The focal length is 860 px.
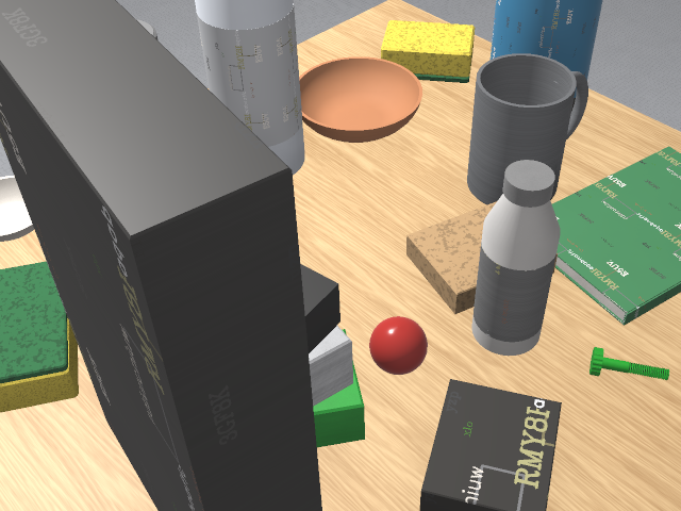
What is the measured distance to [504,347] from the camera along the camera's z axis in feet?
1.968

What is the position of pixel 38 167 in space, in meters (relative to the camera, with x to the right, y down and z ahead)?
(-0.119, -0.035, 0.341)

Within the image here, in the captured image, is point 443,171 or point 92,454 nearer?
point 92,454

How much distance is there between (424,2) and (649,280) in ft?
7.282

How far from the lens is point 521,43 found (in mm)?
721

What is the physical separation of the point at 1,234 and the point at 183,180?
0.475 meters

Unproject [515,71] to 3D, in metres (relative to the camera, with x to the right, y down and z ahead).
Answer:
(0.144, -0.151, 0.706)

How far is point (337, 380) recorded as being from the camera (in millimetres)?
530

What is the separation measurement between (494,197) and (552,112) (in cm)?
9.2

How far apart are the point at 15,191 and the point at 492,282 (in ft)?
1.380

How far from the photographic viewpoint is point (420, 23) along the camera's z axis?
0.874 meters

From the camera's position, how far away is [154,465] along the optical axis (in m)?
0.435

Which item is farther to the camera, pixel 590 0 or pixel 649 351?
pixel 590 0

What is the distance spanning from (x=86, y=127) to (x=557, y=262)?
459 mm

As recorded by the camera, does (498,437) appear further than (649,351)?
No

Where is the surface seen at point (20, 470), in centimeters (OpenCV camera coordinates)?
(-20.5, 13.7, 55.1)

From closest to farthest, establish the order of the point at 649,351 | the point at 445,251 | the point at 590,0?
the point at 649,351 < the point at 445,251 < the point at 590,0

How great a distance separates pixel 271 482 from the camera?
36.5 cm

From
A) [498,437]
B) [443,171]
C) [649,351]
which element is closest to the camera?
[498,437]

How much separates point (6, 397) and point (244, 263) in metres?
0.364

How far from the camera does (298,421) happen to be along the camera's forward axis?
0.349 meters

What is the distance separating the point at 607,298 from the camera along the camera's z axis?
2.065 feet

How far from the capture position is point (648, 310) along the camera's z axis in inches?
24.81
